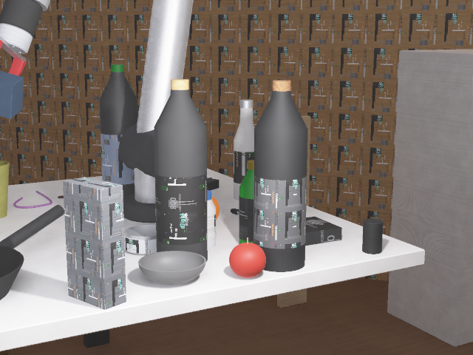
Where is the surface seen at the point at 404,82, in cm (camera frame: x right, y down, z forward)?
(71.4, -40.3, 308.6)

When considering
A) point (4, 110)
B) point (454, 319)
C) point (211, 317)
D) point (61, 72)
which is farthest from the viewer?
point (61, 72)

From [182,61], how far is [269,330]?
6.219ft

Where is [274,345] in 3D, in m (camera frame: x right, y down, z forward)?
(0.157, 0.691, 3.001)

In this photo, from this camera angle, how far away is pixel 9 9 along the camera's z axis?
1313 mm

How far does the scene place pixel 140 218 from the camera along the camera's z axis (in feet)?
4.915

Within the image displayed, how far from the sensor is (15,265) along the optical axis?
3.736ft

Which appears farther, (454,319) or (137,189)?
(454,319)

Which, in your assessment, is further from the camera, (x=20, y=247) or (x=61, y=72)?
(x=61, y=72)

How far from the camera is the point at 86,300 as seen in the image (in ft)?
3.495

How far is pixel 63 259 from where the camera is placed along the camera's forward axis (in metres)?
1.261

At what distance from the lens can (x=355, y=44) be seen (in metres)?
3.580

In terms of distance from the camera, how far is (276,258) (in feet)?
3.925

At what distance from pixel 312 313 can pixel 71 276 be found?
2.379 meters

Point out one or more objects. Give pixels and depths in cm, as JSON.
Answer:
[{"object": "can", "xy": [140, 239], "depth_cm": 127.6}]

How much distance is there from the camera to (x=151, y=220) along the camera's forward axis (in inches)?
58.85

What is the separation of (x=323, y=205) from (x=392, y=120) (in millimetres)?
572

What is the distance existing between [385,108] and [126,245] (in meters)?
2.521
